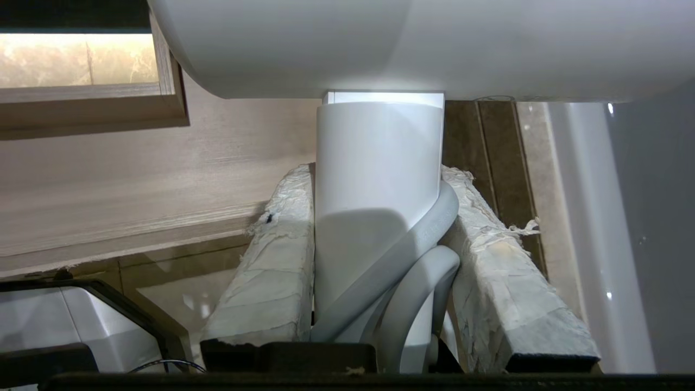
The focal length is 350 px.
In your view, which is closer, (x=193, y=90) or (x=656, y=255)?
(x=656, y=255)

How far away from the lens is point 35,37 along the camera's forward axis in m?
0.52

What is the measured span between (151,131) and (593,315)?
0.66m

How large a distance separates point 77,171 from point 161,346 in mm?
316

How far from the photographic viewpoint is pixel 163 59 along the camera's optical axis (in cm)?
45.4

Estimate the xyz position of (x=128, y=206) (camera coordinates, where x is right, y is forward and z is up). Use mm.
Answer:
(-342, 536, -21)

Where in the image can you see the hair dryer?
(379, 162)

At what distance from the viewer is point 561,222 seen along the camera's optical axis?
394mm

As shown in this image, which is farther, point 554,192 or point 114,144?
point 114,144

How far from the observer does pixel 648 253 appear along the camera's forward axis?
37.7cm

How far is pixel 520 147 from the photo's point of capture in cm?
39.4

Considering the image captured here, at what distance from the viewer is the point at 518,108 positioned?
0.40 m

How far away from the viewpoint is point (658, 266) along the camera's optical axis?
37.2 centimetres

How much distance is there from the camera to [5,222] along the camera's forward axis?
1.582ft

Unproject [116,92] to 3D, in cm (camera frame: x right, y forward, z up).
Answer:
(-29.5, 43.8, 12.8)

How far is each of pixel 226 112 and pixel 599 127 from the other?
0.54 meters

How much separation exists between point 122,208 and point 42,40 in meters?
0.27
